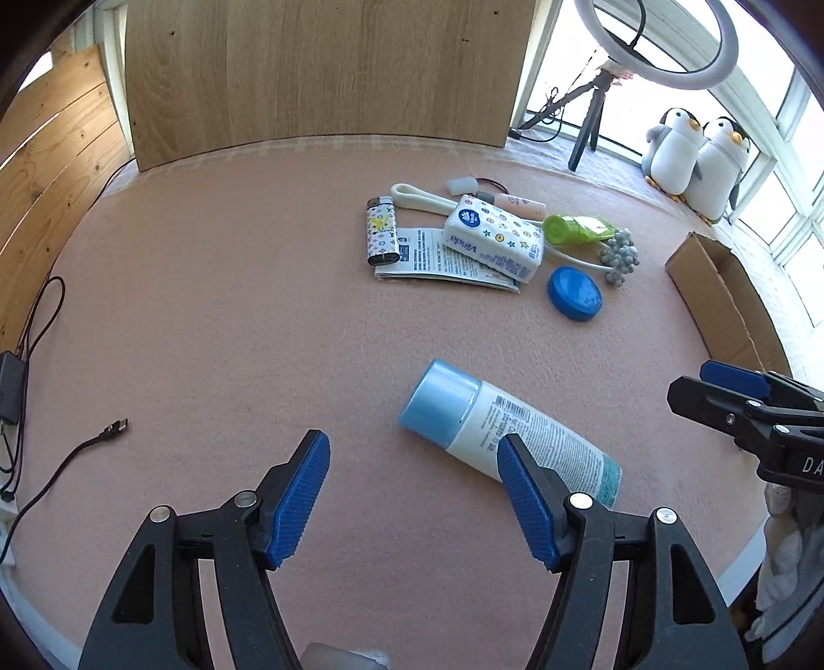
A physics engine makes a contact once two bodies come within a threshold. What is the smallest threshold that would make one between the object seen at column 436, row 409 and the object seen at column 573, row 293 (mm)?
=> roughly 113 mm
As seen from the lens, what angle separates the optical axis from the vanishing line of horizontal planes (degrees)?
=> roughly 58°
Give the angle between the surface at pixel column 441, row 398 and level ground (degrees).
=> roughly 11°
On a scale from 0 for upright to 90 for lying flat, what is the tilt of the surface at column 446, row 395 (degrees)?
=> roughly 83°
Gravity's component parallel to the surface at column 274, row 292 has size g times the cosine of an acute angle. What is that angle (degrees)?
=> roughly 90°
